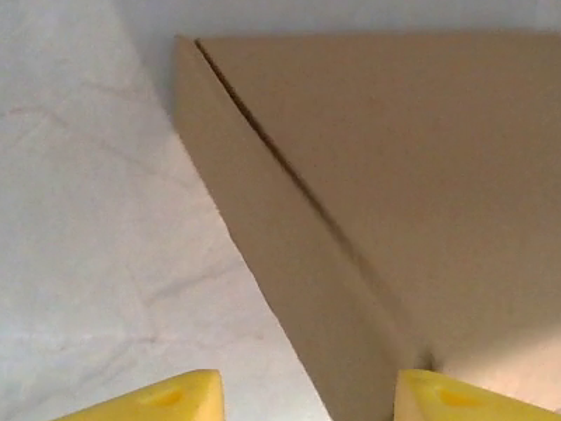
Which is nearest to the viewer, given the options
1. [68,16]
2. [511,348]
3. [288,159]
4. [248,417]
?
[511,348]

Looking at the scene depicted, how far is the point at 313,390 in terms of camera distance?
28.5 centimetres

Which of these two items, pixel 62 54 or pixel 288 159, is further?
pixel 62 54

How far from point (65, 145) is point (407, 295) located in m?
0.14

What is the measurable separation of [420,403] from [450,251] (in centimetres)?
5.6

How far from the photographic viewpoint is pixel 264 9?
0.21 m

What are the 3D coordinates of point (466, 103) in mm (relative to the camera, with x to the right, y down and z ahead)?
(64, -37, 184)

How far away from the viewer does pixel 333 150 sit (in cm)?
14.9

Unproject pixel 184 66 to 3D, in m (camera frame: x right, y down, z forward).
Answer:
(-0.033, -0.050, 0.190)

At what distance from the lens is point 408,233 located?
0.13 metres

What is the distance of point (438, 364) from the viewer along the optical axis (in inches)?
3.99

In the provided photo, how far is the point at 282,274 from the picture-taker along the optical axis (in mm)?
147

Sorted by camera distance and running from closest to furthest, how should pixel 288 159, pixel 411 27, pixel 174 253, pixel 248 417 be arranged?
pixel 288 159 → pixel 174 253 → pixel 411 27 → pixel 248 417

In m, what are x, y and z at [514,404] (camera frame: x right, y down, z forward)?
(0.032, 0.027, 0.075)

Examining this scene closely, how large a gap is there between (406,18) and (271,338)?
161 millimetres

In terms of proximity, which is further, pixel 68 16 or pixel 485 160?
pixel 68 16

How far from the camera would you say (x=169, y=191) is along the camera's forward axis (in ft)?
0.72

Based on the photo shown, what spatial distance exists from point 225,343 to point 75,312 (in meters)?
0.07

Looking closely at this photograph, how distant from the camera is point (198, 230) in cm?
22.9

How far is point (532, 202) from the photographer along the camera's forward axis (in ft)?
0.48

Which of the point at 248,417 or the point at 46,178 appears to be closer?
the point at 46,178

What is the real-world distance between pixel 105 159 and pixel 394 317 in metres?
0.14
